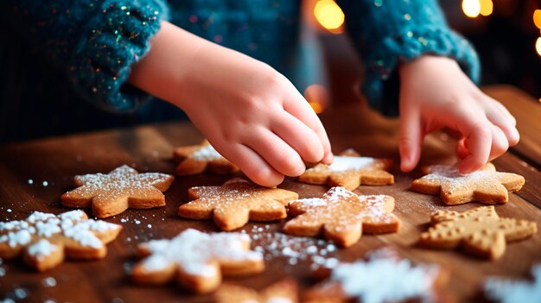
the gingerbread cookie seen at (197, 260) length - 68 mm
the gingerbread cookie seen at (197, 260) distance to camera - 520 mm
